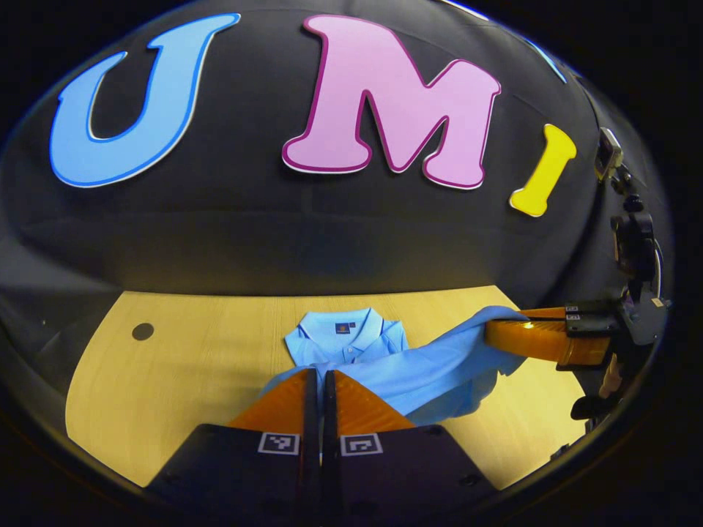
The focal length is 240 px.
Tell me the distance from the camera to the point at (500, 208). Answer in inches. No need to be exact.
17
Compute the depth of the point at (365, 104) in camera coordinates. Answer in inches. No need to be exact.
9
Which of the point at (440, 325) and the point at (374, 126) is the camera farther from?
point at (440, 325)
what is distance between the point at (195, 255) and the point at (413, 122)
Answer in inches. No need to be exact.
16
Compute the depth difference, the point at (195, 255) minus the point at (278, 170). Answer in inches. No need to be exact.
2
Tell me how far into the scene the point at (413, 122) sits, measured from the camera. Answer in inches. No need to be exact.
11
Estimate the distance that separates the point at (374, 126) and the point at (500, 208). Answer in inches. No need to be exact.
14
